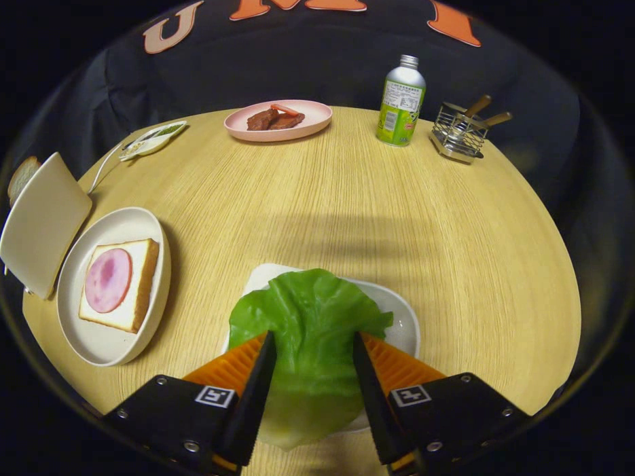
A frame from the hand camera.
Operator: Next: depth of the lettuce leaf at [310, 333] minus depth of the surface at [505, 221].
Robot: -0.102 m.
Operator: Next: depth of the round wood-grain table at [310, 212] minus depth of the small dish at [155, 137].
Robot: -0.140 m.
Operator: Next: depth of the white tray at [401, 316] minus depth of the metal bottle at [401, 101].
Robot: -0.095 m.
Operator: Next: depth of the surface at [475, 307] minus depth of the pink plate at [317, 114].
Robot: -0.217 m.
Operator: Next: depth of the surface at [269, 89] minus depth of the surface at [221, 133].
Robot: 0.132 m.
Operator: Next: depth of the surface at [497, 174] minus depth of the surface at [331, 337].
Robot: 0.175 m.
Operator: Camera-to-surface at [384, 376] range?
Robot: 0.084 m.
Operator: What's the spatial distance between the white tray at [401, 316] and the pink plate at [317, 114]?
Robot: 0.434 m.
